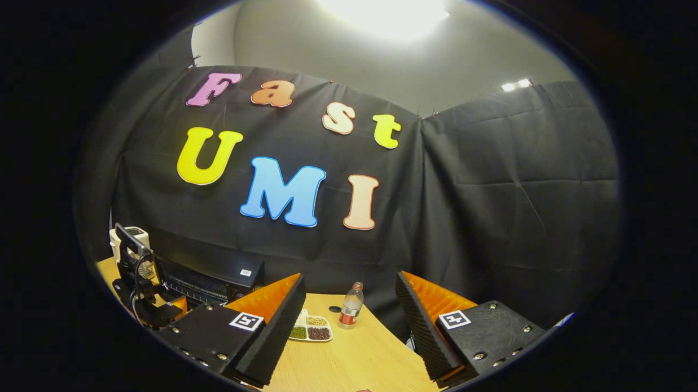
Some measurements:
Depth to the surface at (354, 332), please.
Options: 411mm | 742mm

411mm

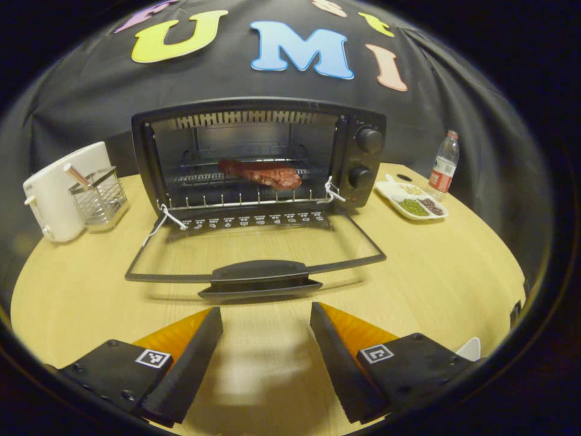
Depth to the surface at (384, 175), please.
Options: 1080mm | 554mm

554mm

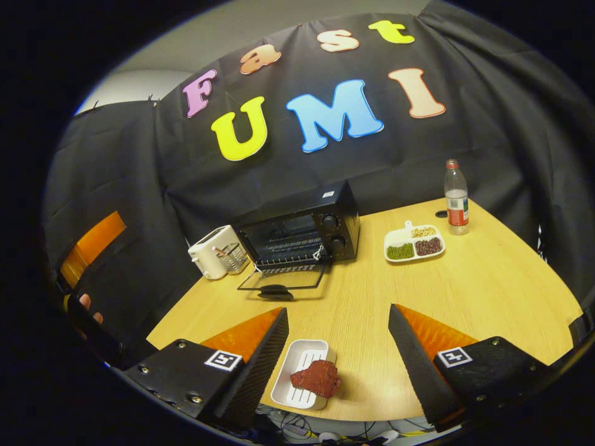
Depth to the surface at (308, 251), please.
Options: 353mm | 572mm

572mm

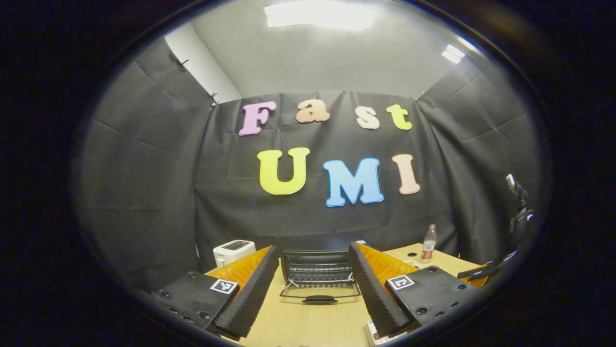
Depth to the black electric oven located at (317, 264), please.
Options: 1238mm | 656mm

656mm

